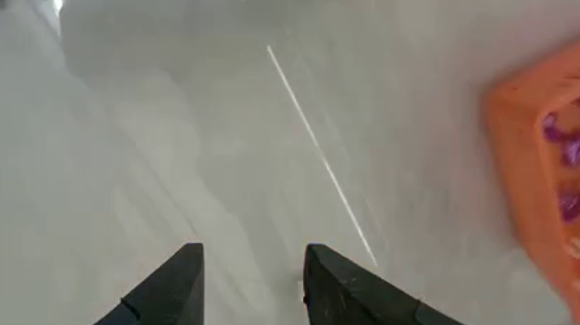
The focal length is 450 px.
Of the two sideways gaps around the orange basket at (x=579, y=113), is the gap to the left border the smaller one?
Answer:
no
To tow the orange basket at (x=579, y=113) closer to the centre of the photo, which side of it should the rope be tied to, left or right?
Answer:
left
